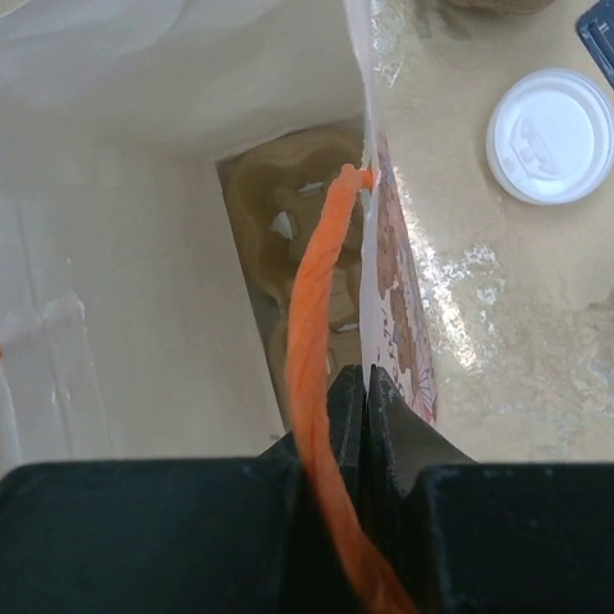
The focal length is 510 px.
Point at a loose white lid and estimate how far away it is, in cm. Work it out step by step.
Pixel: (553, 134)
Opposite edges: (551, 68), (551, 204)
Size in the image = 204 - 68 = 136 px
Real size: about 9.4 cm
Distance = focal length * real size / size in the image = 510 * 9.4 / 136 = 35.2 cm
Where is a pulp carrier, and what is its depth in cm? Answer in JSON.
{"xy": [293, 219], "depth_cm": 35.7}
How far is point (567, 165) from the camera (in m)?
0.362
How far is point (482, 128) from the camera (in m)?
0.375
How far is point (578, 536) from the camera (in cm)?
3.1
